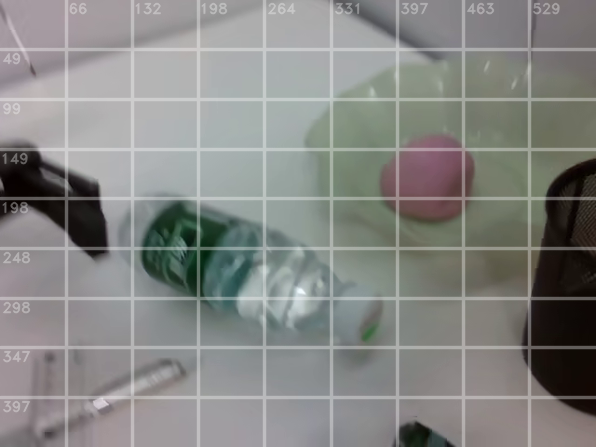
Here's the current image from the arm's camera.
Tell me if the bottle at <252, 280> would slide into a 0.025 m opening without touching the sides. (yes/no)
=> No
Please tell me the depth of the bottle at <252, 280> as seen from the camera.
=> 0.321 m
